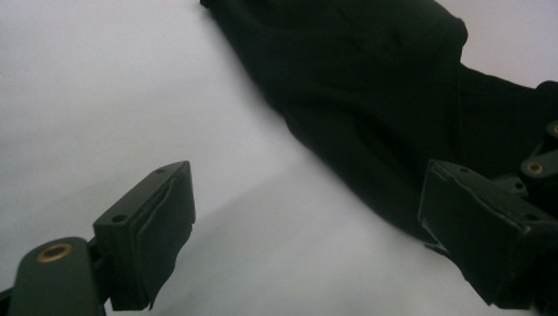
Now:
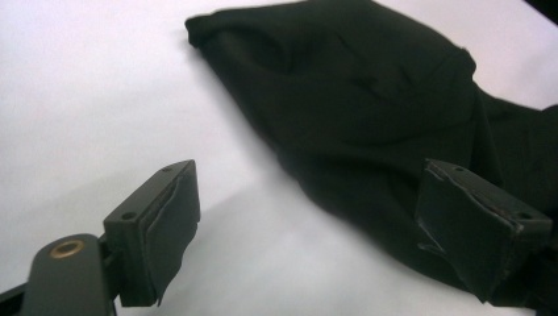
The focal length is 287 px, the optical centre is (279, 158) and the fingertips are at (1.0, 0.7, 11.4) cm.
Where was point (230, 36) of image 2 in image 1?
[237, 0]
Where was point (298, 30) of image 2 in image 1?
[297, 1]
